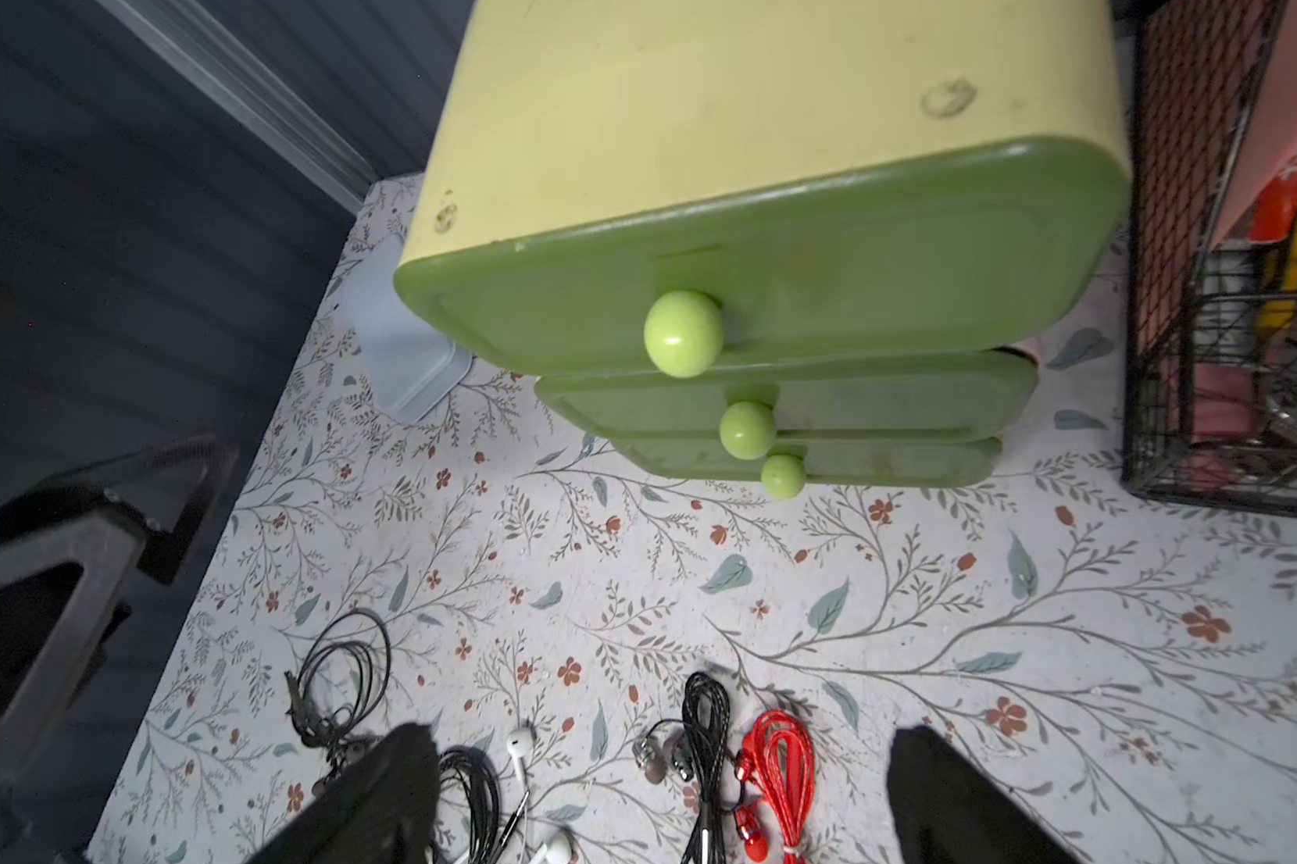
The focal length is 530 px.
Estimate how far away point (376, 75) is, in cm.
53.4
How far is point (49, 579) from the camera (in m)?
0.163
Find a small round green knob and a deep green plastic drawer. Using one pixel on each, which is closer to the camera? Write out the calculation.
Small round green knob: at (683, 326), depth ~ 14.6 cm
Deep green plastic drawer: at (948, 394), depth ~ 18.0 cm
Comparison: 14.6 < 18.0
Answer: small round green knob
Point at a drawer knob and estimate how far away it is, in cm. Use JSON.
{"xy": [750, 417], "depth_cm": 21.3}
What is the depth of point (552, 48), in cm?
16.9
